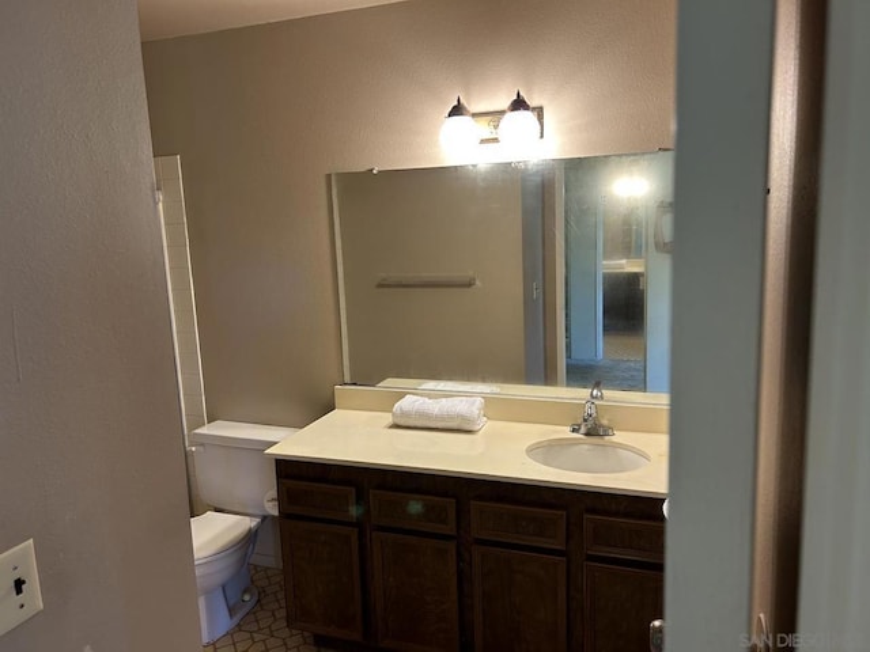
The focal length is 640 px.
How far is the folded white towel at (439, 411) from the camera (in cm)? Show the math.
Edges: (391, 412), (485, 415)
True span ≈ 34.8 cm
Span in the image = √((485 - 391)² + (415 - 412)²) = 94 px
Depth = focal length · true span / span in the image = 640 · 34.8 / 94 = 236.9 cm
